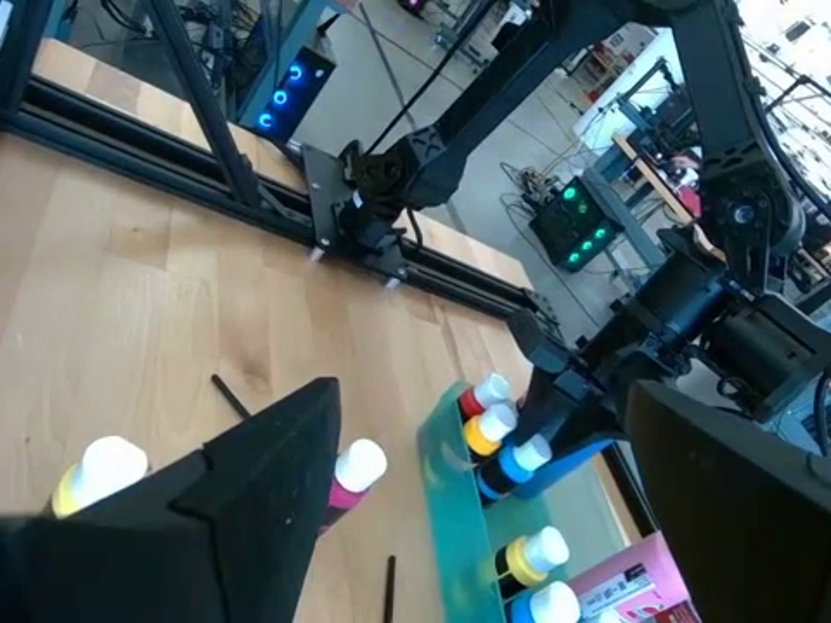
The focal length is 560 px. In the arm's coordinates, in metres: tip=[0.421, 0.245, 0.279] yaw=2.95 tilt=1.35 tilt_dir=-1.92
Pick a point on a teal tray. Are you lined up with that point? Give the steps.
Teal tray: pixel (471, 530)
Spot straight below the gripper: below the image
Error right in the image ≈ 0.195 m
Error up in the image ≈ 0.171 m
Image right, in the arm's axes = (cos(yaw), sin(yaw)) = (cos(2.95), sin(2.95)) = (-0.982, 0.190)
Image up, in the arm's axes = (-sin(yaw), cos(yaw)) = (-0.190, -0.982)
Move = error right × image right + error up × image up = 0.195 × (-0.982, 0.190) + 0.171 × (-0.190, -0.982) = (-0.224, -0.131) m
Goal = tip + move = (0.421, 0.245) + (-0.224, -0.131) = (0.197, 0.114) m
Distance to move = √((-0.224)² + (-0.131)²) = 0.259 m
Lined up (within 0.02 m)? 0.259 ≥ 0.02, so no
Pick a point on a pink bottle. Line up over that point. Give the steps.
Pink bottle: pixel (634, 585)
Spot straight below the gripper: below the image
Error right in the image ≈ 0.313 m
Error up in the image ≈ 0.142 m
Image right, in the arm's axes = (cos(yaw), sin(yaw)) = (cos(2.95), sin(2.95)) = (-0.982, 0.190)
Image up, in the arm's axes = (-sin(yaw), cos(yaw)) = (-0.190, -0.982)
Move = error right × image right + error up × image up = 0.313 × (-0.982, 0.190) + 0.142 × (-0.190, -0.982) = (-0.334, -0.080) m
Goal = tip + move = (0.421, 0.245) + (-0.334, -0.080) = (0.087, 0.165) m
Distance to move = √((-0.334)² + (-0.080)²) = 0.343 m
Already lined up (within 0.02 m)? 0.343 ≥ 0.02, so no
